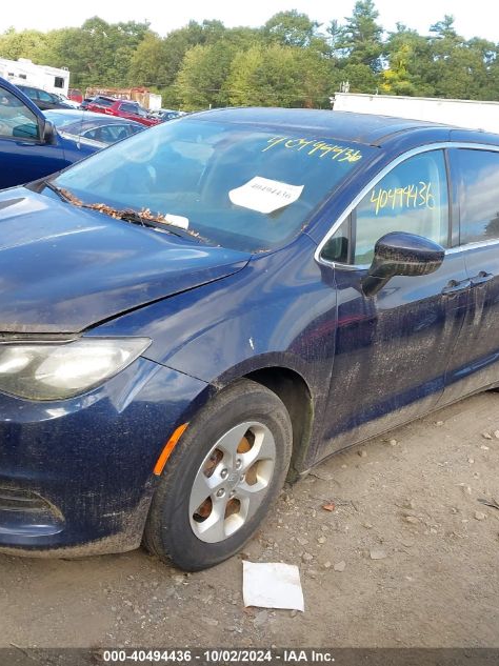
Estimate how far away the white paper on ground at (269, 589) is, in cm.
277.7
